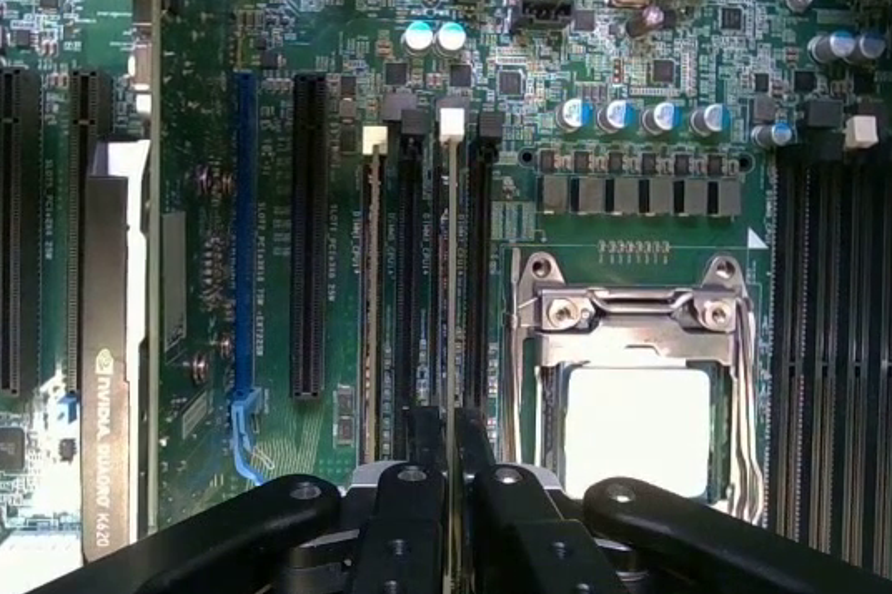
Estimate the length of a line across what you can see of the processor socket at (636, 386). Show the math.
Physical size ≈ 7.4 cm
Opposite edges: (505, 384), (753, 388)
Apparent size = sqrt((753 - 505)^2 + (388 - 384)^2) = 248 px
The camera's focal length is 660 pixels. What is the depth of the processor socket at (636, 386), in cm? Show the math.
Depth = focal length * physical size / apparent size = 660 * 7.4 / 248 = 19.7 cm
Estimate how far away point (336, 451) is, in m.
0.191
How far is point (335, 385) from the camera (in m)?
0.191
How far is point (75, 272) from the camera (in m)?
0.179
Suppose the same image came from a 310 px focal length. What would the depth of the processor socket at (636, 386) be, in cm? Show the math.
Depth = focal length * physical size / apparent size = 310 * 7.4 / 248 = 9.2 cm
